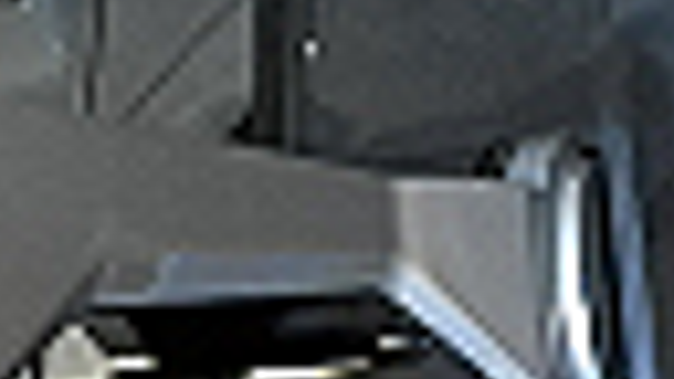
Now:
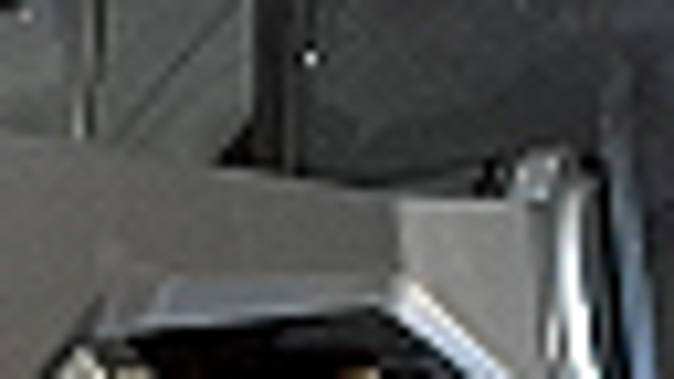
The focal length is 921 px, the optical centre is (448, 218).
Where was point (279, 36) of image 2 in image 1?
[278, 26]
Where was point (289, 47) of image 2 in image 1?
[289, 36]
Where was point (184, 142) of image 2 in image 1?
[184, 129]
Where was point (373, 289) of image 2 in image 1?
[371, 268]
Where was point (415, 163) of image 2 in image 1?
[413, 152]
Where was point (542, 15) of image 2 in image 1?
[540, 6]
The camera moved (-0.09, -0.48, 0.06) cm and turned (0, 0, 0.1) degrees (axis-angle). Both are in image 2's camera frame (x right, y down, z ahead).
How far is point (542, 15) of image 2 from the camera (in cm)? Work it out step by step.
Match in image 1: (540, 6)
Lens distortion: small
Without the rotation = (540, 6) rotated by (0, 0, -0.1) degrees = (540, 6)
Disparity in y = 6 - 15 = -9 px, too small to triangulate
Depth by eye ≈ 47.8 cm
